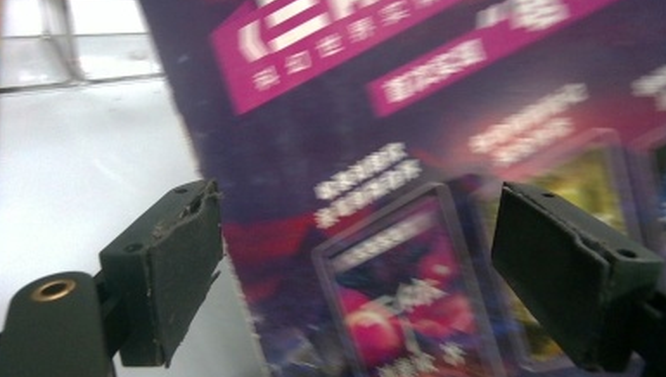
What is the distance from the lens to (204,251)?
3.16 inches

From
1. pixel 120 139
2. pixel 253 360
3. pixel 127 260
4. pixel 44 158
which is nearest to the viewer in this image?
pixel 127 260

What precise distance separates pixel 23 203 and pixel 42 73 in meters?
0.085

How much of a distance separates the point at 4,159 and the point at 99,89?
0.063 meters

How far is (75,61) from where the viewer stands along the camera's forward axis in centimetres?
19.7

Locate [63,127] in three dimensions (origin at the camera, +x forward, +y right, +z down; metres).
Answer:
(0.172, -0.129, -0.029)

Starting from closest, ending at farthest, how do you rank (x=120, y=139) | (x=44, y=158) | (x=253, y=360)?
(x=253, y=360), (x=44, y=158), (x=120, y=139)

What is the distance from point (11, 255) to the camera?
0.129 meters

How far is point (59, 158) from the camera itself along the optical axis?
16.1 centimetres

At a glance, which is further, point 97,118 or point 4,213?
point 97,118

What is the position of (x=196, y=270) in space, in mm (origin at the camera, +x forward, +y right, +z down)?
(75, -28, 17)

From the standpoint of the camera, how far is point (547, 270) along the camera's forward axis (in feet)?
0.227

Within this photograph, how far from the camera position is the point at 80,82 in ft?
0.635

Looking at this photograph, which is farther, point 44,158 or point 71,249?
point 44,158

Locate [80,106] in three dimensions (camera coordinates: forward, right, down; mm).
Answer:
(184, -129, -42)

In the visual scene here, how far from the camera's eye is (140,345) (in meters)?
0.060

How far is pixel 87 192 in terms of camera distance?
0.155 meters

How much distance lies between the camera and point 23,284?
0.407 ft

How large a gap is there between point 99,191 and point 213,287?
0.066 metres
